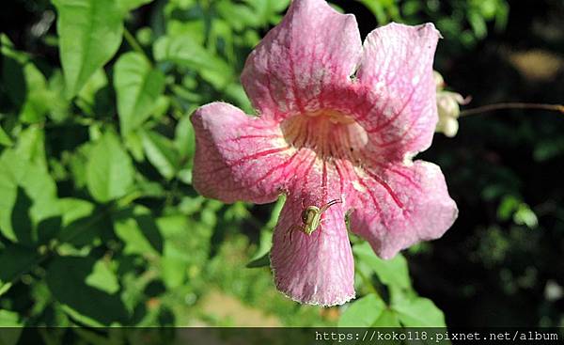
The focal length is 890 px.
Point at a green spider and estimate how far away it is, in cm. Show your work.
Position in the image: (311, 219)
Edge pixels: (285, 237), (340, 199)
Apparent size = √((340 − 285)² + (237 − 199)²) = 67 px
True size ≈ 1.6 cm
Distance = focal length × true size / apparent size = 890 × 1.6 / 67 = 21.3 cm
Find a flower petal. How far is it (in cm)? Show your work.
Position in the image: (316, 250)
Edge pixels: (310, 164), (316, 303)
Apparent size = √((316 − 310)² + (303 − 164)²) = 139 px
True size ≈ 3.5 cm
Distance = focal length × true size / apparent size = 890 × 3.5 / 139 = 22.4 cm
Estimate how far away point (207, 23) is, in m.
0.293
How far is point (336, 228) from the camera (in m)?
0.225
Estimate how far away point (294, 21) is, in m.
0.213
